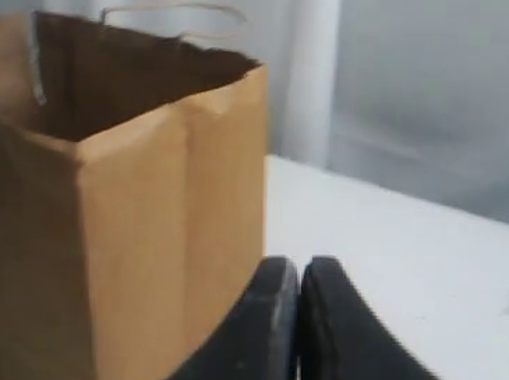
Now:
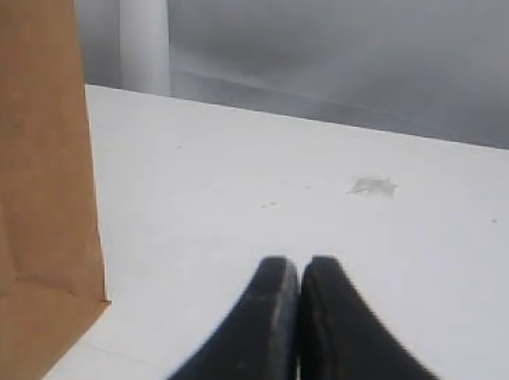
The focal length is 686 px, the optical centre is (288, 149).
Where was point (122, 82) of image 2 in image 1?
[282, 147]
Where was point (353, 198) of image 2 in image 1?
out of view
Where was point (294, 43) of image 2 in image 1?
[457, 126]
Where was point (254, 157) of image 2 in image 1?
[408, 256]
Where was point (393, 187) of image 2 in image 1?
out of view
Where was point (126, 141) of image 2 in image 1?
[285, 220]
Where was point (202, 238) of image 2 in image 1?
hidden
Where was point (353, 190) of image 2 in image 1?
out of view
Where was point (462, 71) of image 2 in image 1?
out of view
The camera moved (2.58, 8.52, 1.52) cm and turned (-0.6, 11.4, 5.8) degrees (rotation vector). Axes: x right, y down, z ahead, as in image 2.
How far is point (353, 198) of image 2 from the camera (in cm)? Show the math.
Match in image 1: out of view, so can't triangulate
Depth by eye: about 61.3 cm
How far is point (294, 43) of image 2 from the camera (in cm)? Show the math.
Match in image 1: (457, 126)
Lens distortion: small
Without the rotation = (457, 126) rotated by (0.6, -11.4, -5.8) degrees = (314, 110)
Parallax in y = 110 - 43 = 67 px
Pixels from centre = 110 - 149 = -39 px
Depth = (focal length * move down - pixels from centre * move ahead) / parallax = (686 * 8.52 - (-39) * 1.52) / 67 = (5844.72 - (-59.28)) / 67 = 5904 / 67 = 88.1 cm
